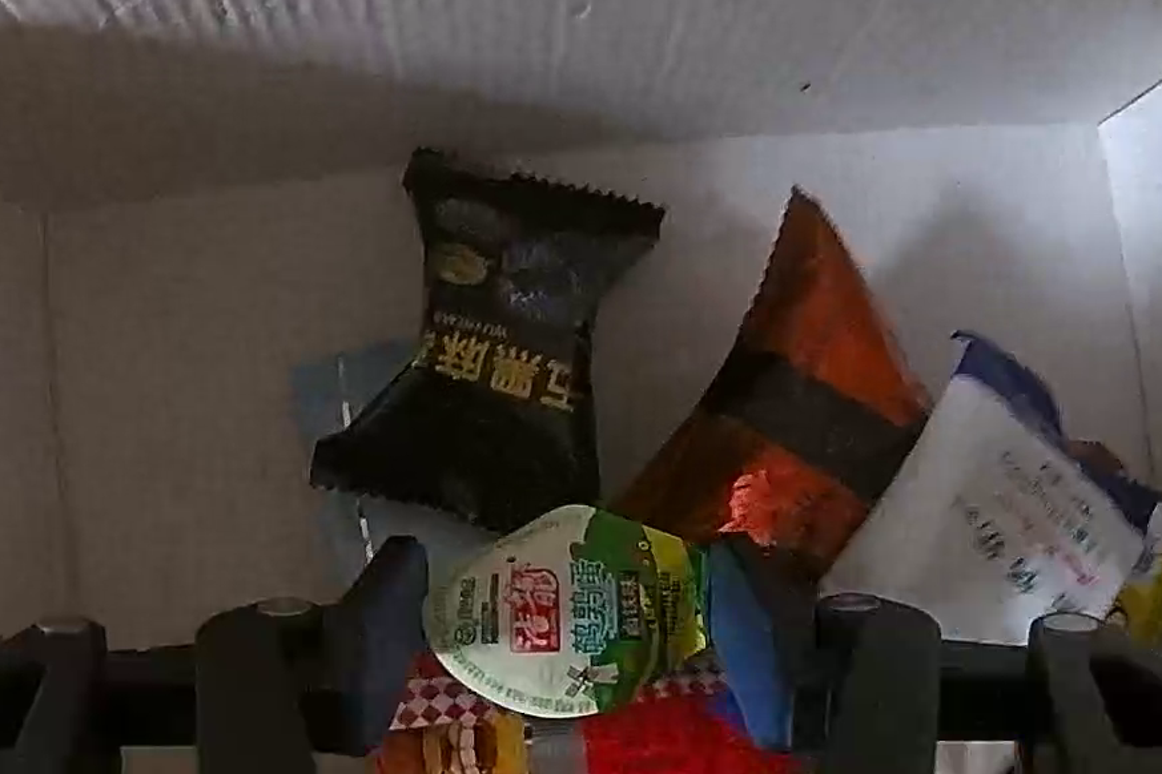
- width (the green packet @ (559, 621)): 4.1 centimetres
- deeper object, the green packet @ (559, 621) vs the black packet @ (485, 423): the black packet
